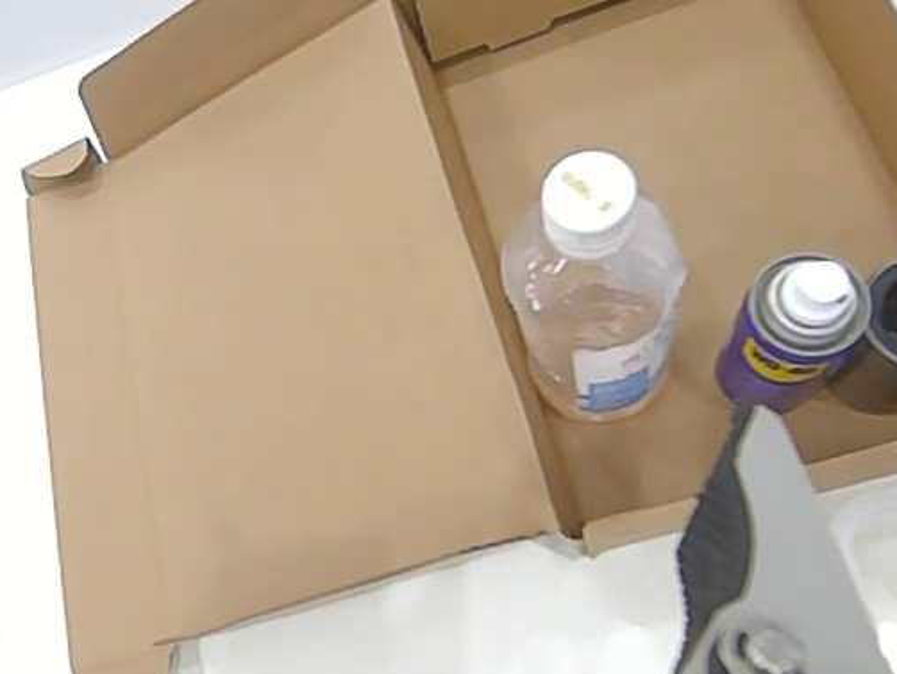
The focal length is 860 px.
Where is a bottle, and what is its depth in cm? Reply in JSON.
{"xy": [590, 276], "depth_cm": 29.7}
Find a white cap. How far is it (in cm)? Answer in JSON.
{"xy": [590, 192], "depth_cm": 27.4}
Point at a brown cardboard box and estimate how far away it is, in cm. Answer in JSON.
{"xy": [281, 354], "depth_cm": 44.9}
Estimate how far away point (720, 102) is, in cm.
46.3
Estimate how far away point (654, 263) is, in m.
0.301
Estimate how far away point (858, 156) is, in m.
0.434
